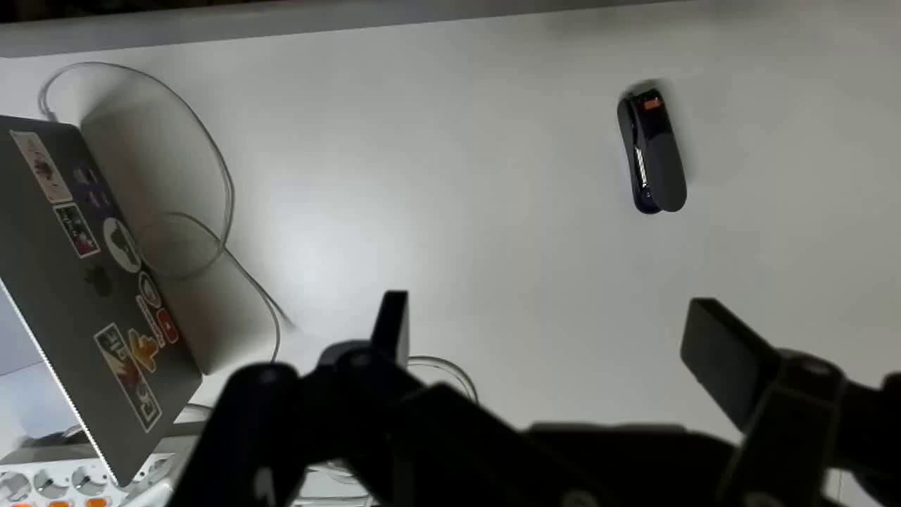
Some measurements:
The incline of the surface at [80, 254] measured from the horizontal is 82°.
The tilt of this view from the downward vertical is 14°.
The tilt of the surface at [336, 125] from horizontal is 0°.
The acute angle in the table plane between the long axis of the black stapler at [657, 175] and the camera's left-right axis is 73°.
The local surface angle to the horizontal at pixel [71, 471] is 1°.
